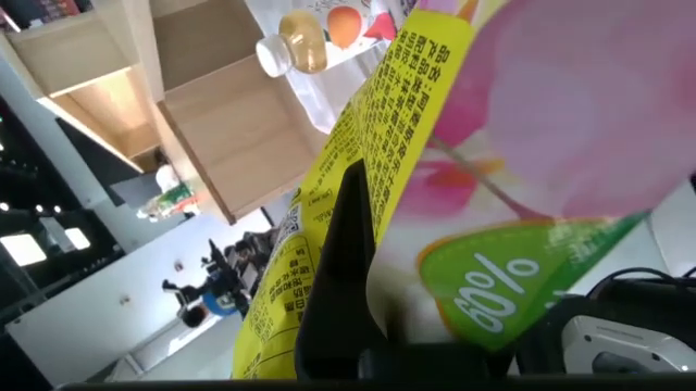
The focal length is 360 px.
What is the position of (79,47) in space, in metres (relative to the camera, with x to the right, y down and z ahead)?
(-0.530, -0.293, 0.699)

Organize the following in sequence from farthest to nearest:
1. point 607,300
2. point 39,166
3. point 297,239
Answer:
point 39,166, point 607,300, point 297,239

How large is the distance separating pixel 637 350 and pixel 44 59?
1005mm

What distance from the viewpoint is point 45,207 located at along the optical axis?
4.920 m

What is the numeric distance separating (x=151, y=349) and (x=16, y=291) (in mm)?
1682

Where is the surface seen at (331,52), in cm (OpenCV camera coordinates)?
(-1.8, -15.1, 37.8)

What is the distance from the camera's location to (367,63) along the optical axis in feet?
1.669

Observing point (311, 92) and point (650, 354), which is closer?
point (650, 354)

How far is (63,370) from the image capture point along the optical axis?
4.049 meters

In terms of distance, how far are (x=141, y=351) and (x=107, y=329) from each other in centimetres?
47.7

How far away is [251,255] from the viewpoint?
172.6cm

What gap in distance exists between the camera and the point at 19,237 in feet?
14.984

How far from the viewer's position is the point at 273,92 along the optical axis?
858 mm

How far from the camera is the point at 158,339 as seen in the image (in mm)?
4367

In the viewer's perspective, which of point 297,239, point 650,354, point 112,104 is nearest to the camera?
point 297,239

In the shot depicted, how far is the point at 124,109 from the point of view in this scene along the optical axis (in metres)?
1.240

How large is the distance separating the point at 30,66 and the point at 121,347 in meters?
4.655

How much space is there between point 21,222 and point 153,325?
7.555 feet

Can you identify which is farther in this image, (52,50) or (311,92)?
(52,50)

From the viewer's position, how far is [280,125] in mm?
868

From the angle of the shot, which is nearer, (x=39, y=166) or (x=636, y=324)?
(x=636, y=324)

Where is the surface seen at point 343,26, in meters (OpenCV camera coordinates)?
(-0.005, -0.177, 0.375)

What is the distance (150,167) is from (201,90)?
1.493 meters
